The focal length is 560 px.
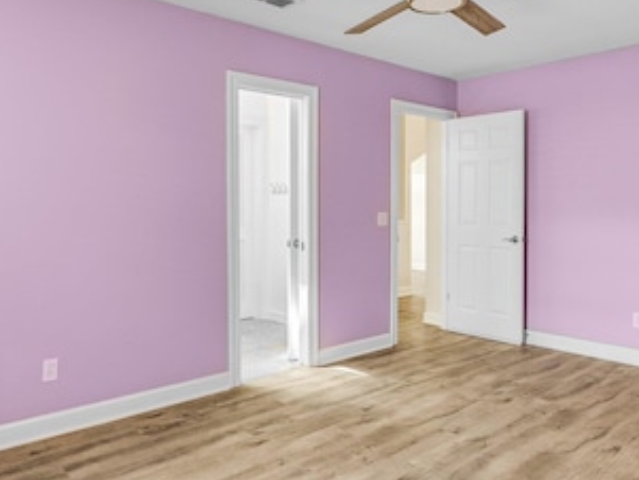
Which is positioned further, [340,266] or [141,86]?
[340,266]

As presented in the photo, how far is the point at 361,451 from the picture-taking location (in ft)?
9.63

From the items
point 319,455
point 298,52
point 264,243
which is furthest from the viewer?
point 264,243

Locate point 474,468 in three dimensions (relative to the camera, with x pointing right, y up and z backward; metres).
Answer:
(0.77, -1.11, -2.70)

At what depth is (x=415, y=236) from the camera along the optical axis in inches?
335

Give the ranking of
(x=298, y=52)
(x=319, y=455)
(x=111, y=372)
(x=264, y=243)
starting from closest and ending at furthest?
(x=319, y=455) → (x=111, y=372) → (x=298, y=52) → (x=264, y=243)

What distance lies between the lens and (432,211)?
19.5ft

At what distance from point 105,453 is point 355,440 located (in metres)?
1.31

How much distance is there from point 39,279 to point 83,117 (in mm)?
943

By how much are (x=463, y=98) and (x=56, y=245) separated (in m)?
4.01

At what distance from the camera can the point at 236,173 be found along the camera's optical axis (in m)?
3.93

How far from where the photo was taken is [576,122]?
4.63 m

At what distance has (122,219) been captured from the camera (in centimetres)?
347

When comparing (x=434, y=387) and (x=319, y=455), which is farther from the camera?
(x=434, y=387)

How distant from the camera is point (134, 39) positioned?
137 inches

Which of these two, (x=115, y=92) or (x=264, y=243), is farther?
(x=264, y=243)

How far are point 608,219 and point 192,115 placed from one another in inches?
134

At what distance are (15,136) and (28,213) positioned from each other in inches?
16.3

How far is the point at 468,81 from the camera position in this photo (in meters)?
5.49

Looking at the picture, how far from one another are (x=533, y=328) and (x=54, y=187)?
4.07m

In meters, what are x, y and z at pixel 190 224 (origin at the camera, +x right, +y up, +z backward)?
(-0.84, 0.12, -3.75)

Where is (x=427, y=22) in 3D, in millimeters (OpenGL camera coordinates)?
(767, 1520, -3752)

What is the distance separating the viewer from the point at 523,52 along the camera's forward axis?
4.46 meters
